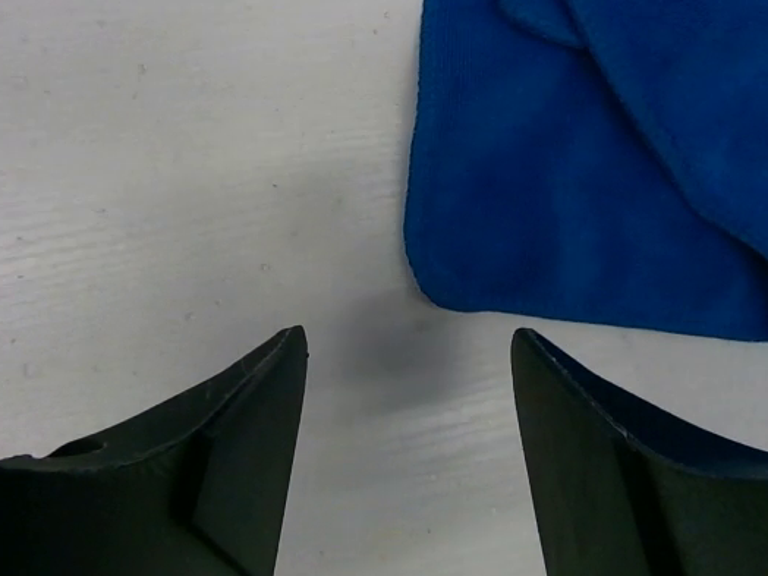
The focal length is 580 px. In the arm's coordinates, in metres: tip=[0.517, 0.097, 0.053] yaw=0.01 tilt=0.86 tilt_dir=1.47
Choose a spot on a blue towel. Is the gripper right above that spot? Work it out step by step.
Blue towel: pixel (641, 150)
Spot straight below the gripper: (394, 326)
Offset right in the picture ≈ 0.080 m
Offset up in the picture ≈ 0.057 m
Picture right, in the arm's axes = (cos(yaw), sin(yaw)) = (cos(0.01), sin(0.01)) = (1.000, 0.010)
Picture up, in the arm's axes = (-sin(yaw), cos(yaw)) = (-0.010, 1.000)
Move = offset right · picture right + offset up · picture up = 0.080 · (1.000, 0.010) + 0.057 · (-0.010, 1.000) = (0.079, 0.058) m
New position = tip + move = (0.517, 0.097) + (0.079, 0.058) = (0.596, 0.155) m
Distance to move = √(0.079² + 0.058²) = 0.098 m
Lined up (within 0.02 m)? 0.098 ≥ 0.02, so no
